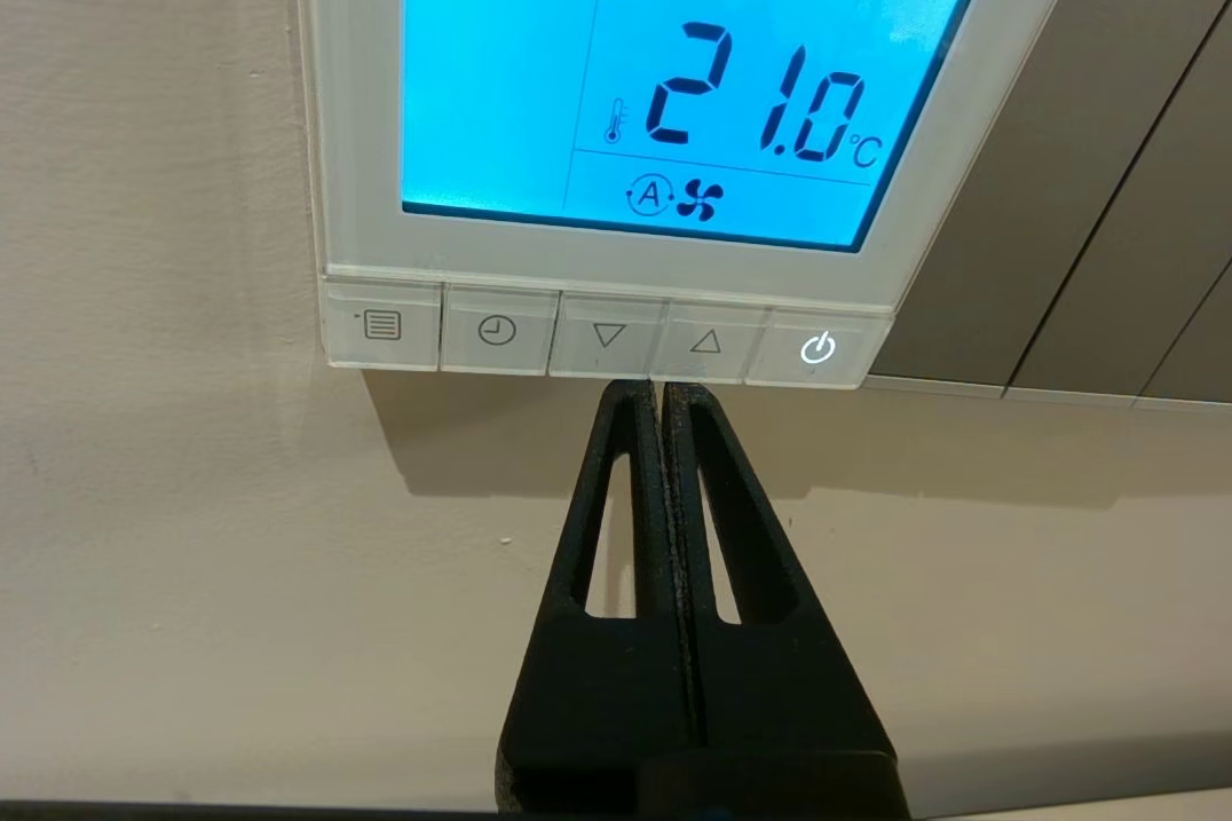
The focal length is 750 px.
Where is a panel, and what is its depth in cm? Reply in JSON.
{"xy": [357, 134], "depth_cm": 9.1}
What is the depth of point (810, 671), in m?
0.075
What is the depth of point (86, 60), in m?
0.093
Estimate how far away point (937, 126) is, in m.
0.101
